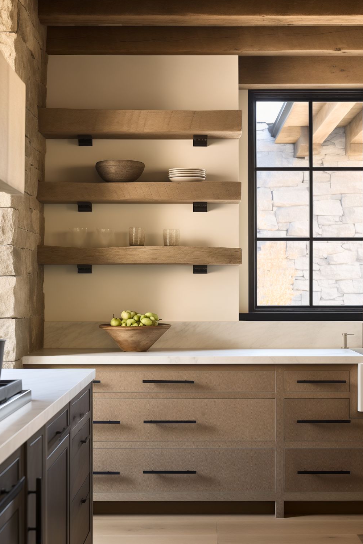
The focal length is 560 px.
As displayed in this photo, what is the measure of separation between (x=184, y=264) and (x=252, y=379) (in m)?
0.91

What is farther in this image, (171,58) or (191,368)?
(171,58)

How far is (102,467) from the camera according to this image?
9.84ft

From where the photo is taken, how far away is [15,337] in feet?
9.60

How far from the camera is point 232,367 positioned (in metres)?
3.05

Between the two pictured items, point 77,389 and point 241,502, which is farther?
point 241,502

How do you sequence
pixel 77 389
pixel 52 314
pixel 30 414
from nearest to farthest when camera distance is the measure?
pixel 30 414
pixel 77 389
pixel 52 314

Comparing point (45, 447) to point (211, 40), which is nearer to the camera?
point (45, 447)

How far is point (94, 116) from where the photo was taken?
136 inches

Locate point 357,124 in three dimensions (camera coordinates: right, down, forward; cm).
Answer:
(121, -102, 387)

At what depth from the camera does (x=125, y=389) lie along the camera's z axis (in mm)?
3021

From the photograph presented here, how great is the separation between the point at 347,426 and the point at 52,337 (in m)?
1.84

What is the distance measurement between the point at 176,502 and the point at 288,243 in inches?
71.2

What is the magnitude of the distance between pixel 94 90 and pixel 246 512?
272 centimetres

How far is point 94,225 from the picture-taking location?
11.8 ft

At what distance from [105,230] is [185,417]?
1.27 meters

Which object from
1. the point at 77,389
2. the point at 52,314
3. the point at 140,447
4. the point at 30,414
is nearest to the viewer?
the point at 30,414

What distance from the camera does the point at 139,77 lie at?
11.9ft

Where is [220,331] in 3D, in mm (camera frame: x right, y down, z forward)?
(251, 384, 3598)

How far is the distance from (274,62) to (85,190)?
153 cm

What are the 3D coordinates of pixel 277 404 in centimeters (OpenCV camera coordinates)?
(52, 72, 303)

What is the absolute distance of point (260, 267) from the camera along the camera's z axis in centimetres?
383

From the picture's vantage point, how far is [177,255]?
3.41m
